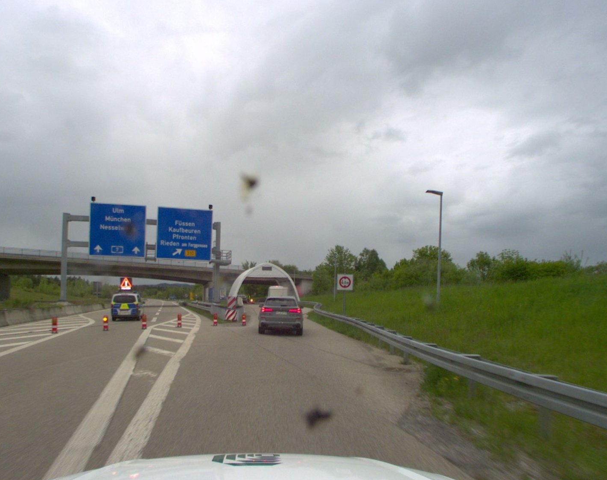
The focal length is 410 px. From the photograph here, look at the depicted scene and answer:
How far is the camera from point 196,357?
10126 millimetres

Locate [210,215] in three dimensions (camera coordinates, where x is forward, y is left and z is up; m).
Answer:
(40.61, 9.39, 2.38)

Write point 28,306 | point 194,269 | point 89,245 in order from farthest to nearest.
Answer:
1. point 194,269
2. point 89,245
3. point 28,306

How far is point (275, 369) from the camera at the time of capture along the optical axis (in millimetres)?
8520

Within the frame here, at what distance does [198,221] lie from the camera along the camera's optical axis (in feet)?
132

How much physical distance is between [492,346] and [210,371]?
317 inches

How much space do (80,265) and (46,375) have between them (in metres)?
66.9

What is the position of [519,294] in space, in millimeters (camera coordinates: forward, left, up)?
(20328, -9519, -2515)

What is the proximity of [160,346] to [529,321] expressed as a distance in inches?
474

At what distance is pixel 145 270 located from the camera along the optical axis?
72.9 meters

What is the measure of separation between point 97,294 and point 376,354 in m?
53.0

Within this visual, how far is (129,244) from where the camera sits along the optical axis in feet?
124

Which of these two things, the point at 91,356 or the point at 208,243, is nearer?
the point at 91,356

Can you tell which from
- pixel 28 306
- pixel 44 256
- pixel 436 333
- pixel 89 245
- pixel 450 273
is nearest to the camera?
pixel 436 333

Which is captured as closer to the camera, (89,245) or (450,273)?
(89,245)

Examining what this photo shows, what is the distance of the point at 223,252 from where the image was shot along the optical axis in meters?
40.8

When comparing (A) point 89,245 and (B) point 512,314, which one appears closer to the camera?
(B) point 512,314

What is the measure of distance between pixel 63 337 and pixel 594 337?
17063 millimetres

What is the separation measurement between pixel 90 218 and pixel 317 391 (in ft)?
120

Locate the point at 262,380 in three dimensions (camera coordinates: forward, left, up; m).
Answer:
(7.44, 0.78, -2.57)

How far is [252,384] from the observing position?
6.89 meters

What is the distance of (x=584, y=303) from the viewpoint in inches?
609

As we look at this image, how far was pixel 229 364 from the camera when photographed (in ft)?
29.9
